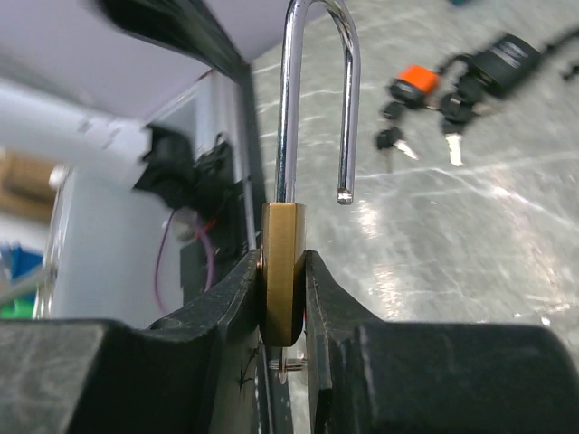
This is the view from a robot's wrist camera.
What's the distance from my viewpoint to the point at column 374, row 272? A rough figure will do.

378 millimeters

400 millimeters — is the point at column 503, row 261 closer than that to the camera? (yes/no)

yes

Work out how far the point at column 289, row 53 is from the camera's viewpoint. A rough figure will do.

121 millimeters

The point at column 374, row 272 is how far from the point at column 289, row 53? A rough figure will do.

295 millimeters

between the point at column 254, row 307 and the point at column 25, row 93 which is further from camera

the point at column 25, row 93

Need depth of the point at column 290, row 310 from the camera. A rough figure will do.

84 millimeters

Need depth of the point at column 223, row 321 from the camera. A rough figure will do.

77 millimeters

